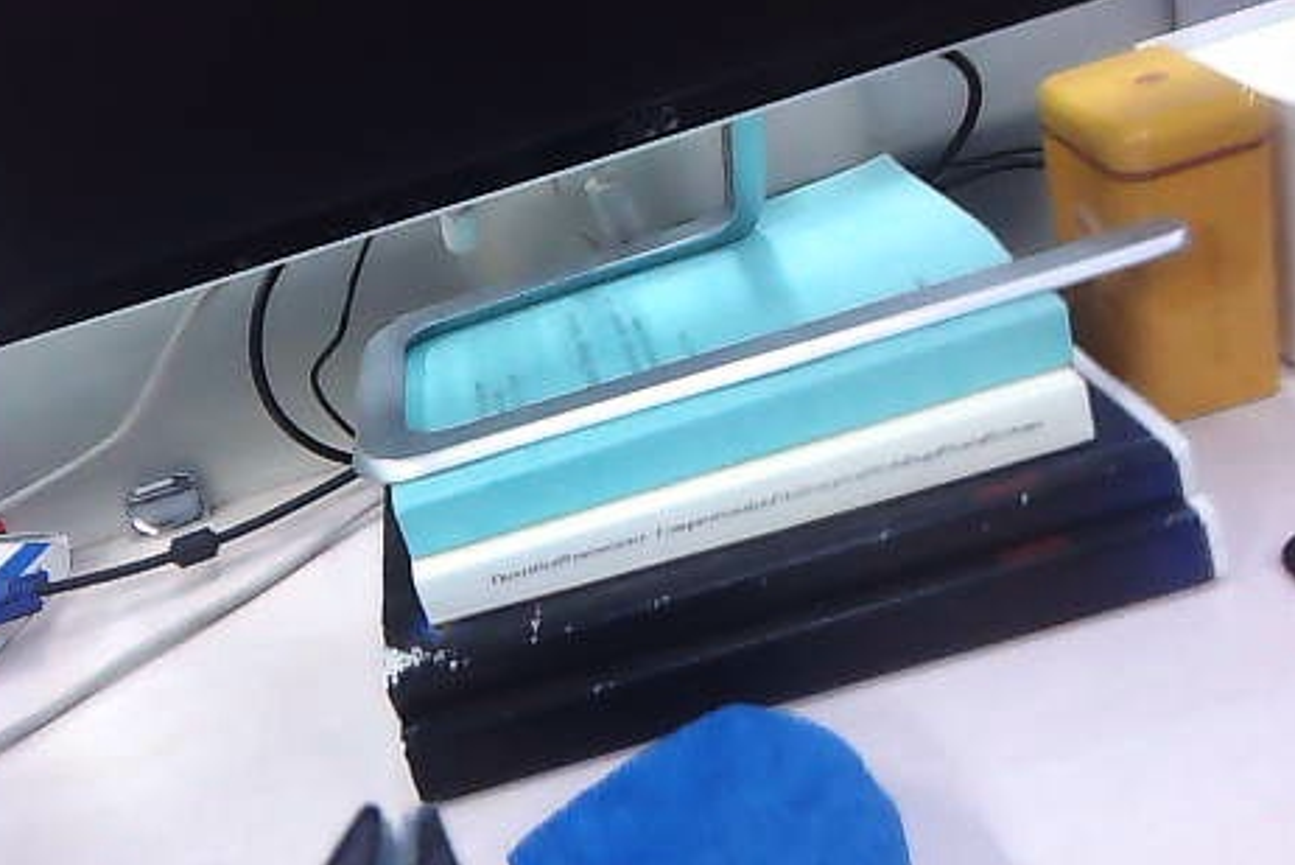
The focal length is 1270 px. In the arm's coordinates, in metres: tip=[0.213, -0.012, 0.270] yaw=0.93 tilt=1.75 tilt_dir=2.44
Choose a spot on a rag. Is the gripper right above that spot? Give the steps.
Rag: pixel (725, 863)
Spot straight below the gripper: below the picture
Error right in the picture ≈ 0.000 m
Error up in the picture ≈ 0.214 m
Picture right, in the arm's axes = (cos(yaw), sin(yaw)) = (cos(0.93), sin(0.93)) = (0.598, 0.802)
Picture up, in the arm's axes = (-sin(yaw), cos(yaw)) = (-0.802, 0.598)
Move = error right · picture right + error up · picture up = 0.000 · (0.598, 0.802) + 0.214 · (-0.802, 0.598) = (-0.172, 0.128) m
Target = tip + move = (0.213, -0.012) + (-0.172, 0.128) = (0.041, 0.116) m
Length of the move = √((-0.172)² + 0.128²) = 0.214 m
Lined up (within 0.02 m)? 0.214 ≥ 0.02, so no
